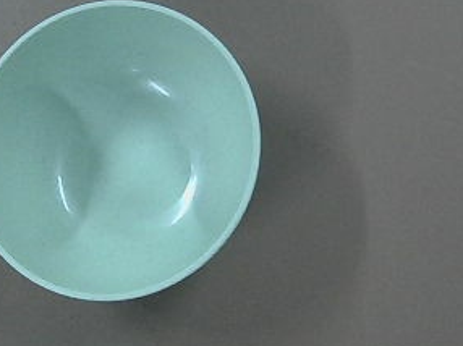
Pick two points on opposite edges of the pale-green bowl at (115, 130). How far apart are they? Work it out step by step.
True size: about 13.4 cm
Opposite edges: (4, 258), (219, 43)
Size in the image = sqrt((219 - 4)^2 + (258 - 43)^2) = 304 px
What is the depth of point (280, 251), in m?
0.368
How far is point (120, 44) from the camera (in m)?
0.358
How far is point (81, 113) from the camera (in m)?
0.381
